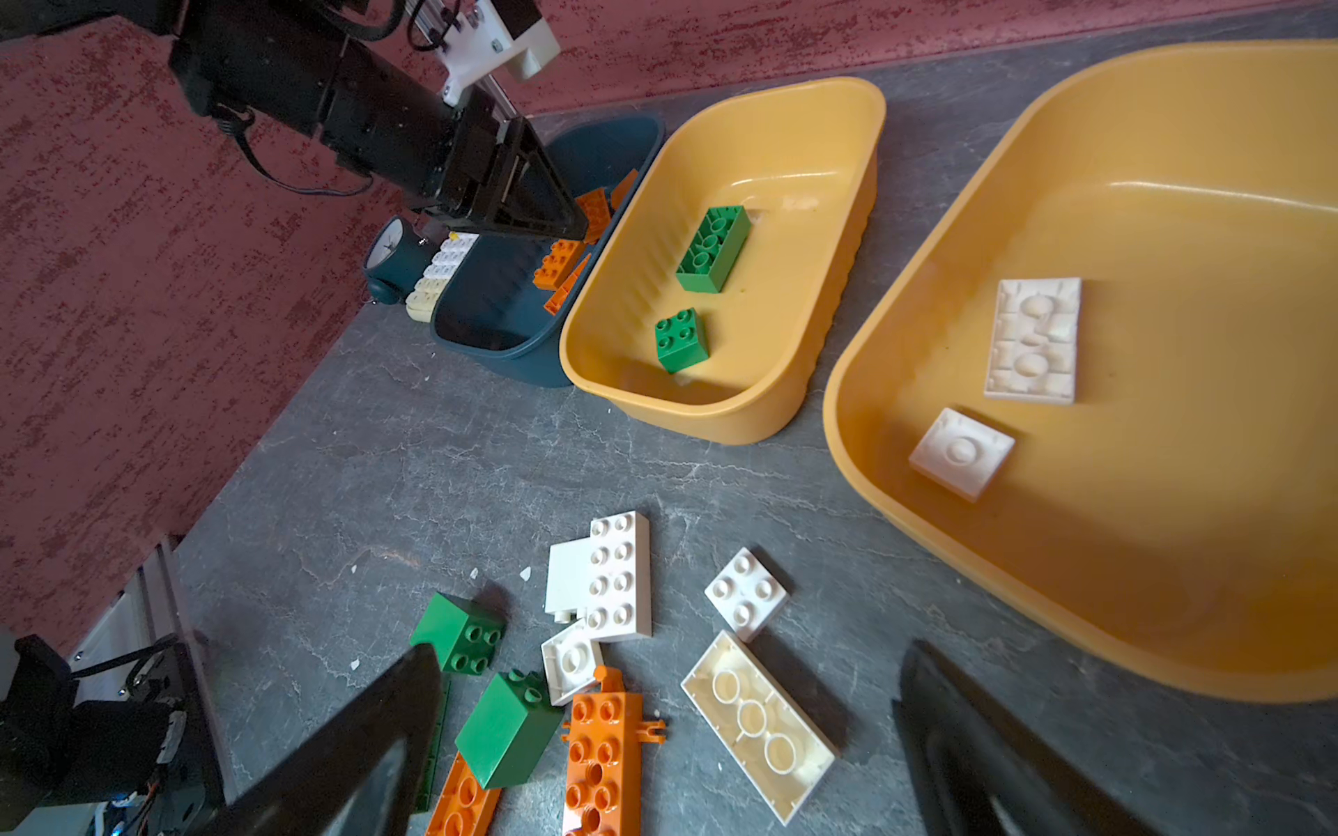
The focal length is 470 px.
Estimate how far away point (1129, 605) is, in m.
0.182
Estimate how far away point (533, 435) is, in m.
0.380
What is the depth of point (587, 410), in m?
0.366
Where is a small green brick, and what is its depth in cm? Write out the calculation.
Pixel: (680, 338)
Edges: (669, 318), (689, 365)
Apparent size = sqrt((689 - 669)**2 + (365 - 318)**2) = 51 px
Physical size ~ 3.6 cm
Distance = focal length * physical size / apparent size = 470 * 3.6 / 51 = 33.2 cm
